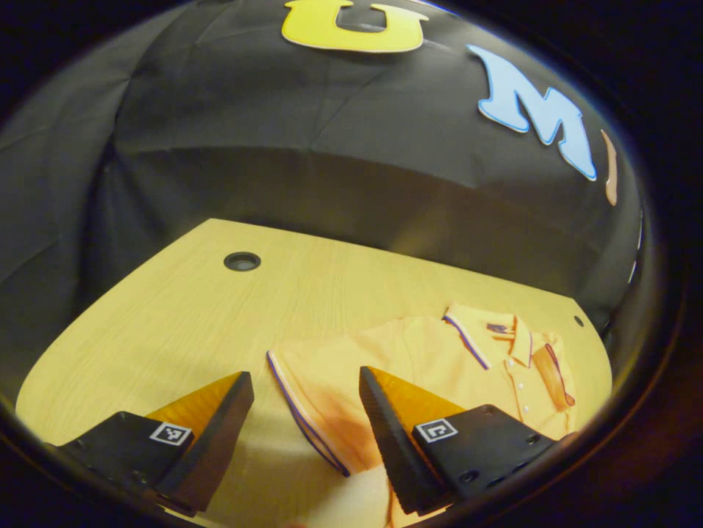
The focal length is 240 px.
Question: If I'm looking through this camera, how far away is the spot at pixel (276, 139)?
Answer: The depth is 36.2 cm.

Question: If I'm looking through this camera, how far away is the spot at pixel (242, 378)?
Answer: The depth is 11.6 cm.

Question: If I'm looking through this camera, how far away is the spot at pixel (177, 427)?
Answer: The depth is 5.1 cm.

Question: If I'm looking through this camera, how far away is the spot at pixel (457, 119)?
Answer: The depth is 32.6 cm.

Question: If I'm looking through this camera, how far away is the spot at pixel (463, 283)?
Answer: The depth is 42.6 cm.

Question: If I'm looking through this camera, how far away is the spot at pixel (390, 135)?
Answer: The depth is 35.4 cm.

